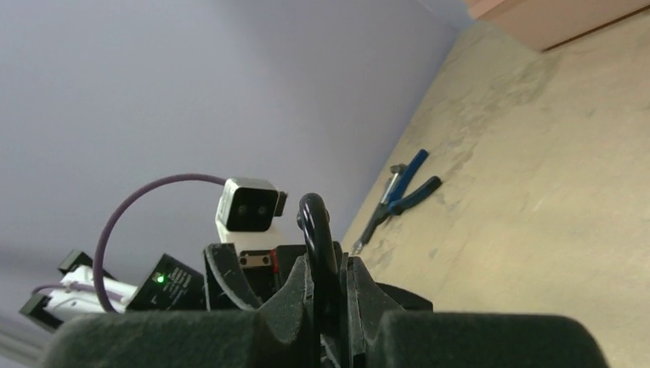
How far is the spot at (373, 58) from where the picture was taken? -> roughly 33.0 inches
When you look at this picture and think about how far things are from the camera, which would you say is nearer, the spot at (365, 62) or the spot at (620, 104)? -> the spot at (620, 104)
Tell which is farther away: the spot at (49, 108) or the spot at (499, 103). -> the spot at (49, 108)
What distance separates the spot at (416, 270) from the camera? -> roughly 18.9 inches
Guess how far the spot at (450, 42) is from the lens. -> roughly 34.7 inches
